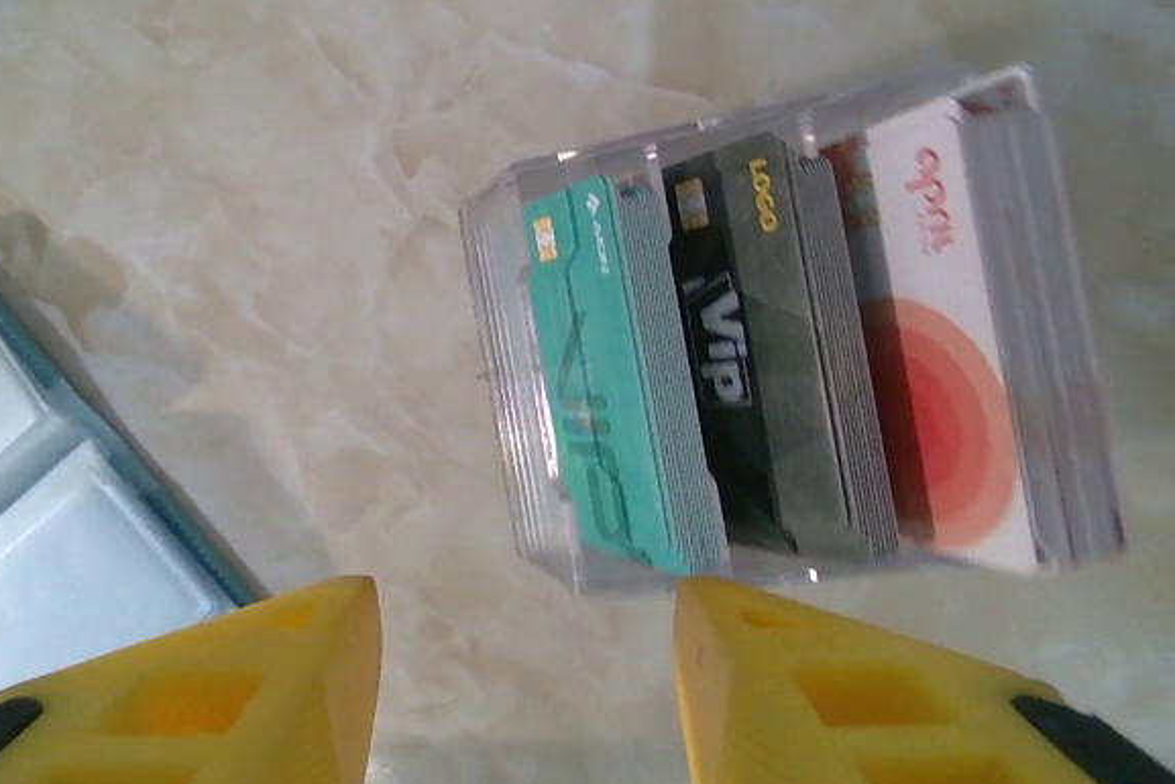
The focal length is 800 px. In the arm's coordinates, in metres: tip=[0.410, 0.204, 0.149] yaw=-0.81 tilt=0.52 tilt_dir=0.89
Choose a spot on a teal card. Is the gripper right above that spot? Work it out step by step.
Teal card: at (595, 408)
Going straight down, the gripper lands at: (556, 478)
Error right in the image: about 0.009 m
Error up in the image: about 0.019 m
Image right, in the arm's axes = (cos(yaw), sin(yaw)) = (cos(-0.81), sin(-0.81)) = (0.689, -0.724)
Image up, in the arm's axes = (-sin(yaw), cos(yaw)) = (0.724, 0.689)
Move = error right * image right + error up * image up = 0.009 * (0.689, -0.724) + 0.019 * (0.724, 0.689) = (0.020, 0.007) m
New position = tip + move = (0.410, 0.204) + (0.020, 0.007) = (0.430, 0.211) m
Distance to move = sqrt(0.020^2 + 0.007^2) = 0.021 m
Lined up (within 0.02 m)? 0.021 >= 0.02, so no
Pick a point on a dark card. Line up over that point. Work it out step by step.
Dark card: at (748, 359)
Going straight down, the gripper lands at: (556, 478)
Error right in the image: about 0.043 m
Error up in the image: about 0.031 m
Image right, in the arm's axes = (cos(yaw), sin(yaw)) = (cos(-0.81), sin(-0.81)) = (0.689, -0.724)
Image up, in the arm's axes = (-sin(yaw), cos(yaw)) = (0.724, 0.689)
Move = error right * image right + error up * image up = 0.043 * (0.689, -0.724) + 0.031 * (0.724, 0.689) = (0.052, -0.010) m
New position = tip + move = (0.410, 0.204) + (0.052, -0.010) = (0.462, 0.194) m
Distance to move = sqrt(0.052^2 + (-0.010)^2) = 0.053 m
Lined up before the move (within 0.02 m)? 0.053 >= 0.02, so no
